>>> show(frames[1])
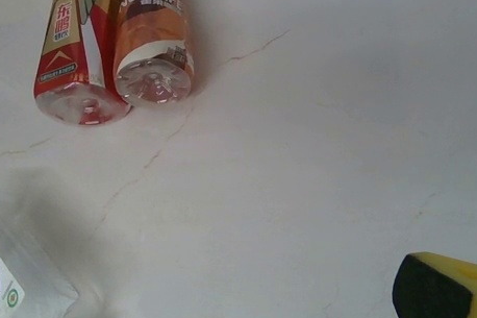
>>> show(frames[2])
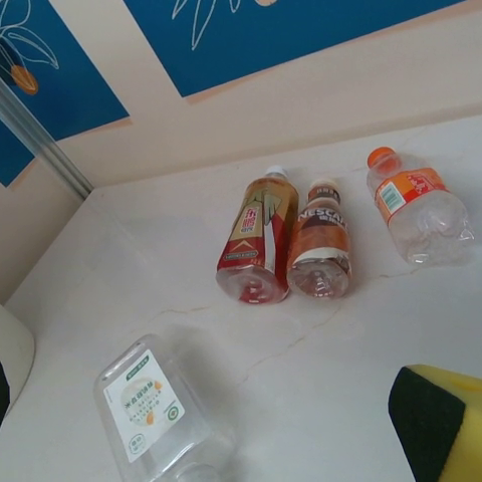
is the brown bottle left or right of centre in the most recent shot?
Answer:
right
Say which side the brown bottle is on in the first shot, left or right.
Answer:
left
